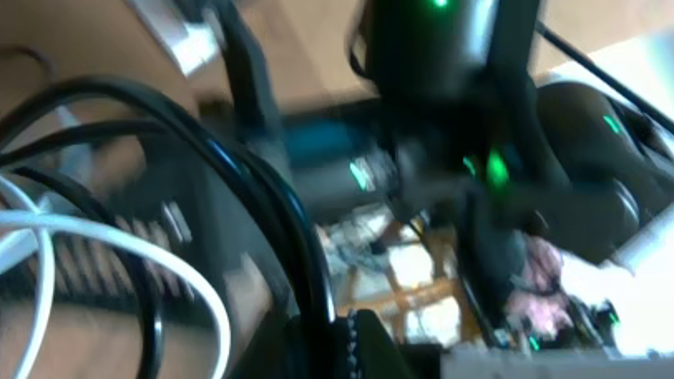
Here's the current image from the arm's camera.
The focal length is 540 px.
In camera coordinates, the spot at 266,329 has a depth of 8.4cm.
From where the picture was taken, the spot at 507,374 is about 36.9cm away.
Between the spot at 507,374 and the spot at 52,55, the distance is 38.5cm.
The spot at 52,55 and the spot at 369,378 differ in depth, and the closer of them is the spot at 369,378.
The z-distance from the camera to the spot at 117,344 is 35.9cm.
In this image, the depth of the spot at 322,9 is roughly 80.7cm.
